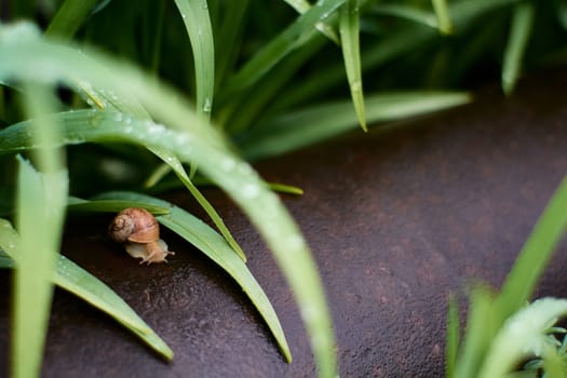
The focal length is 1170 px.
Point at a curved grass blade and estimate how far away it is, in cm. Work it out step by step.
Pixel: (339, 120)
Edge pixels: (240, 144), (467, 94)
Span in the image = sqrt((467 - 240)**2 + (144 - 94)**2) = 232 px
True span ~ 12.0 cm
Depth = focal length * true span / span in the image = 1170 * 12.0 / 232 = 60.5 cm
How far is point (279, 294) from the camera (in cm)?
47.8
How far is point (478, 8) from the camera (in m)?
0.634
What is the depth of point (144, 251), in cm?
47.9
